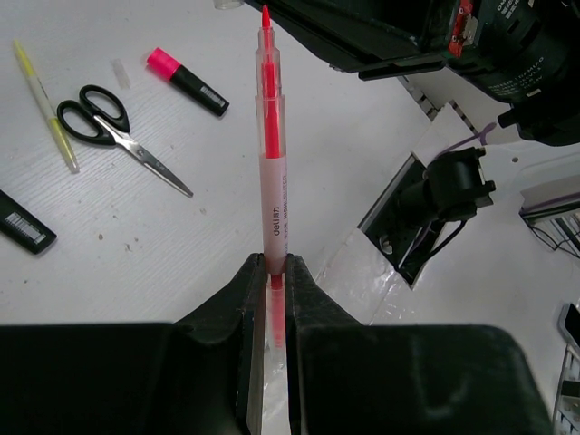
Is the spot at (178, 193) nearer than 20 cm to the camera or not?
no

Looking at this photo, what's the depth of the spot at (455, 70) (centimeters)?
20.1 cm.

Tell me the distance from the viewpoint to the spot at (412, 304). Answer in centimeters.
Depth: 52.5 cm.

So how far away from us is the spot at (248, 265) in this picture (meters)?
The camera is 0.127 m from the spot at (248, 265).

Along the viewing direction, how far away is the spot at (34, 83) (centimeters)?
Maybe 35.2 cm.

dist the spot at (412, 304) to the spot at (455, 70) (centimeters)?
Somewhere around 39.5 cm.

